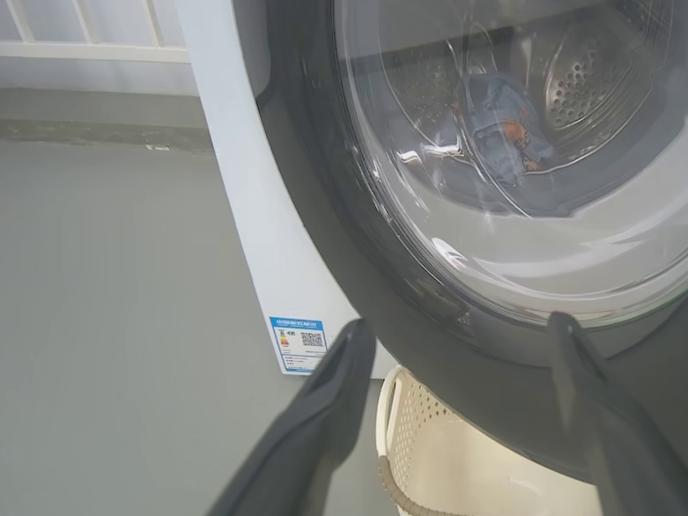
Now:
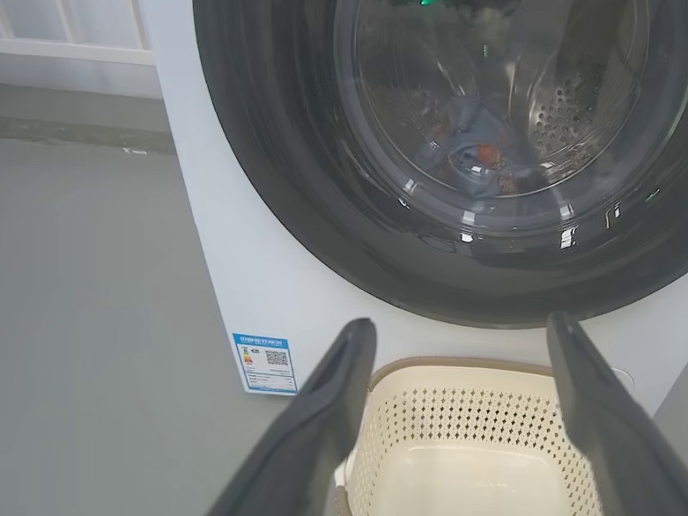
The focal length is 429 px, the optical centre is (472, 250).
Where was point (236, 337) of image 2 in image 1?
[273, 321]
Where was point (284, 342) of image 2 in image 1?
[318, 324]
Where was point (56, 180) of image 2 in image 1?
[85, 179]
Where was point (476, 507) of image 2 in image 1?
[509, 475]
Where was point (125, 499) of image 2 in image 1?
[178, 476]
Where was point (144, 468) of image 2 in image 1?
[193, 447]
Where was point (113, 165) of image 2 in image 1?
[138, 162]
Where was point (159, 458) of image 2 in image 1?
[207, 437]
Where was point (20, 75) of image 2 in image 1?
[42, 78]
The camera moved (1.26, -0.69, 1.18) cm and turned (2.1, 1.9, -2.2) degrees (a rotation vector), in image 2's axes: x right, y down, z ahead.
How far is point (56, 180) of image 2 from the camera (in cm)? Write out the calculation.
Same point in image 1: (85, 179)
Lens distortion: too large to triangulate
Depth ≈ 89.6 cm
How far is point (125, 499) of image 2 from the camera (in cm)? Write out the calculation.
Same point in image 1: (178, 476)
Lens distortion: too large to triangulate
Depth ≈ 44.8 cm
